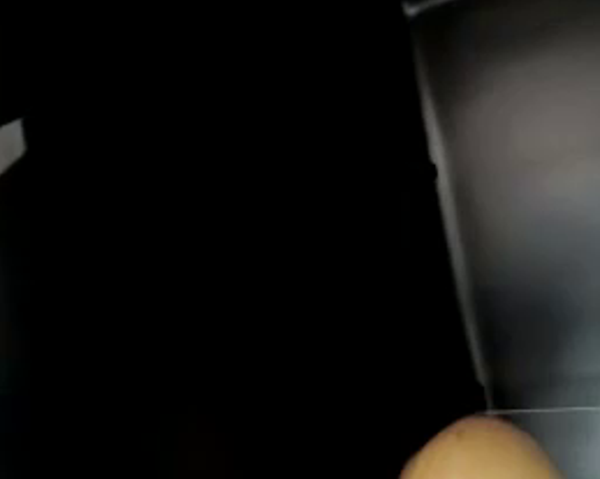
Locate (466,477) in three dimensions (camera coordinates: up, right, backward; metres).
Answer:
(-0.060, 0.038, -0.069)

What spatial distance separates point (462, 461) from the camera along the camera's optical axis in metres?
0.073

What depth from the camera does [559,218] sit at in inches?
7.75

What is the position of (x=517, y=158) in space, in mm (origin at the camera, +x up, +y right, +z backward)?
(65, 137, -217)

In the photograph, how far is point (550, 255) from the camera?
0.661ft

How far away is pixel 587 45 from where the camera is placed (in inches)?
7.19

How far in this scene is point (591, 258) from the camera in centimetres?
18.0

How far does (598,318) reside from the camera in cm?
17.5

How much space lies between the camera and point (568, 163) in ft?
0.631

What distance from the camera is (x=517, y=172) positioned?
0.713 ft

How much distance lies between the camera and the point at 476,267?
0.241m

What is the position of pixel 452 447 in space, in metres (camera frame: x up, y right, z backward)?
(-0.055, 0.037, -0.078)
